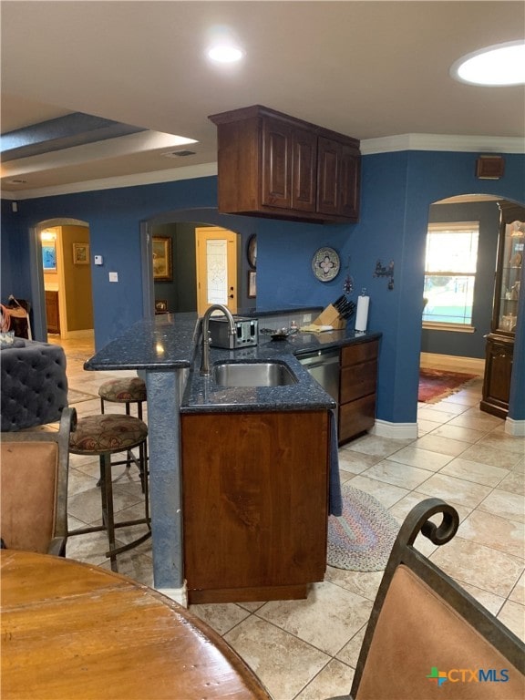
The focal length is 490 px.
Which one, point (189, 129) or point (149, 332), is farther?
point (189, 129)

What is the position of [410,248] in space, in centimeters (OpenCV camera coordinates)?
(124, -85, 409)

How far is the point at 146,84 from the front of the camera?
2771 millimetres

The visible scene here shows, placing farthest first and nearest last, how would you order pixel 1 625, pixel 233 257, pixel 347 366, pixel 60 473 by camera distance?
pixel 233 257, pixel 347 366, pixel 60 473, pixel 1 625

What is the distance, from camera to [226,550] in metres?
2.09

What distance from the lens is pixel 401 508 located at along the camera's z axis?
304cm

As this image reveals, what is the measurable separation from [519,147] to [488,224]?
119 inches

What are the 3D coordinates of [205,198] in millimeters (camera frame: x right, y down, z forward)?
(-643, -1713, 5520)

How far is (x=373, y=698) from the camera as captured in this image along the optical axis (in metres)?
0.87

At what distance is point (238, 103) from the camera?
310 centimetres

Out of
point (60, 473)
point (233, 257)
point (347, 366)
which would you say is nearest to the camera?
point (60, 473)

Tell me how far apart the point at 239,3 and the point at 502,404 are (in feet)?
14.1

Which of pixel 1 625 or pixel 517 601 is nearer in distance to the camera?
pixel 1 625

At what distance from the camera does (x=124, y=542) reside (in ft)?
8.68

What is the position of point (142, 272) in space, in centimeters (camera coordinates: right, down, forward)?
(-160, -103, 652)

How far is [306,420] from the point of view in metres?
2.03

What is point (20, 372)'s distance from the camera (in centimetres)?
406

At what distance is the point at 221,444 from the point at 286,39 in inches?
71.7

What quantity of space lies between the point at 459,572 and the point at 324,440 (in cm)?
107

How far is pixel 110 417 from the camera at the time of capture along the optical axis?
8.33ft

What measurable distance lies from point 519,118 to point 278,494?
123 inches

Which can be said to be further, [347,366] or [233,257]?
[233,257]

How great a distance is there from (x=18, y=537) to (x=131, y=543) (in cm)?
121
